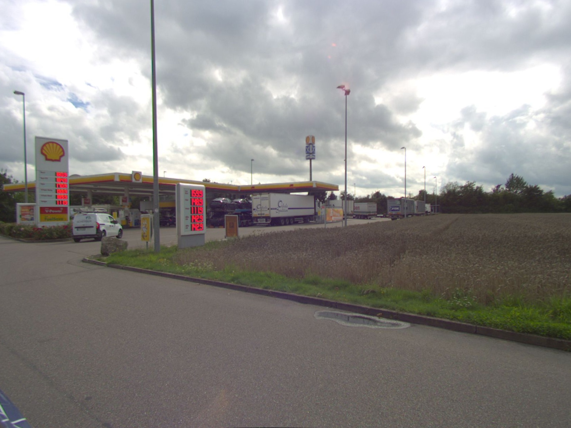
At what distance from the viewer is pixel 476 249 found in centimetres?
911

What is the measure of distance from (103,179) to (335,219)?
79.7 feet

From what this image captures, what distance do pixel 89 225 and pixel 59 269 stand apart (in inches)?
505

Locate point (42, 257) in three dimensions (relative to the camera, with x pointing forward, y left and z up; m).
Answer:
(13.24, 9.29, -1.62)

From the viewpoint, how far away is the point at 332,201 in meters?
74.9

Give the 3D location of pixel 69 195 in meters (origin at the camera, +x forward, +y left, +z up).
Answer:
(25.88, 16.12, 1.30)

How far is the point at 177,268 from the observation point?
955cm

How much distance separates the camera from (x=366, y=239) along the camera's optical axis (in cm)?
1291

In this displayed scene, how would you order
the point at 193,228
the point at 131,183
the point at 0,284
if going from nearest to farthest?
the point at 0,284 < the point at 193,228 < the point at 131,183

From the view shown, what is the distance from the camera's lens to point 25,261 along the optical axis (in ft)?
38.8

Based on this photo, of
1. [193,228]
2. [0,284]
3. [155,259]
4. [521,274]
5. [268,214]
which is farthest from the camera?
[268,214]

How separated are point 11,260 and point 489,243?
50.4 ft

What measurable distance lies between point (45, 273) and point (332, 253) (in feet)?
25.9

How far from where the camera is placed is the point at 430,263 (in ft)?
21.9

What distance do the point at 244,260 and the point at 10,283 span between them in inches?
215

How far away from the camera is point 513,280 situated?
5.66 m

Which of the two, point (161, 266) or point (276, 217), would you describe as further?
point (276, 217)

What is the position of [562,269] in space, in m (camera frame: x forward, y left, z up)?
(6.17, -4.66, -0.90)

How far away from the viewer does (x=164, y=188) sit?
45.4m

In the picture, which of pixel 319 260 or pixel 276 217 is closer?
pixel 319 260

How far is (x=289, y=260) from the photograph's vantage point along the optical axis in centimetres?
865

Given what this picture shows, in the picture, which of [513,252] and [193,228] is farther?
[193,228]

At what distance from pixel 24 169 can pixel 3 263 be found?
945 inches
